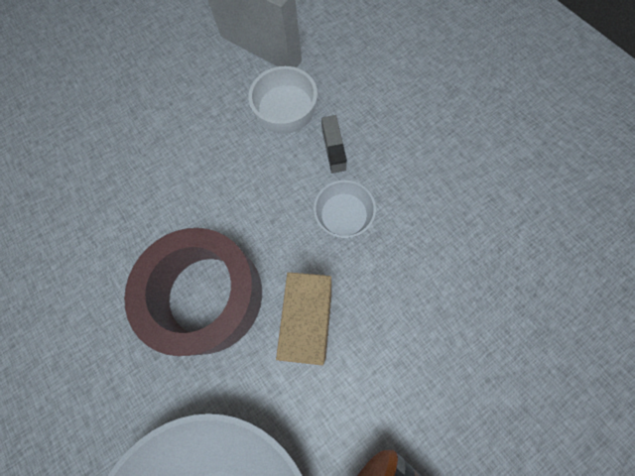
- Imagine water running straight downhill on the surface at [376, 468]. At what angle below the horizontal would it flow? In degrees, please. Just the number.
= 90
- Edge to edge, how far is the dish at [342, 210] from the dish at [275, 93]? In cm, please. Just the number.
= 8.3
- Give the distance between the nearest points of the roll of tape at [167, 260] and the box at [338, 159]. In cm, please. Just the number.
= 12.8
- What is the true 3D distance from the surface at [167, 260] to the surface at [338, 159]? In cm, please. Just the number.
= 19.6
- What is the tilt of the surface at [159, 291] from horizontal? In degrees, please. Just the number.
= 90
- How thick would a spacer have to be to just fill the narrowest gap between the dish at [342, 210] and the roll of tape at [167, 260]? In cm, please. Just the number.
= 7.6
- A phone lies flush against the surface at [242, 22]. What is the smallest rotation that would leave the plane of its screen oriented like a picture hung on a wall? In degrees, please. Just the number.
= 0
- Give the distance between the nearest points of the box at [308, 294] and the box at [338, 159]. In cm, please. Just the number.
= 13.4
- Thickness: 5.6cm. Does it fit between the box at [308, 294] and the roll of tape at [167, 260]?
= no
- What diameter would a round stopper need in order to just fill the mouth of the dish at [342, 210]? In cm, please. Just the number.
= 5.8
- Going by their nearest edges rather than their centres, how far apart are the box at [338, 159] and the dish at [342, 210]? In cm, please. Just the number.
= 2.0
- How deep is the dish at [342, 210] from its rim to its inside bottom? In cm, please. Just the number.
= 1.7
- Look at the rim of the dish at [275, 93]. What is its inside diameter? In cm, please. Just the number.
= 7.0
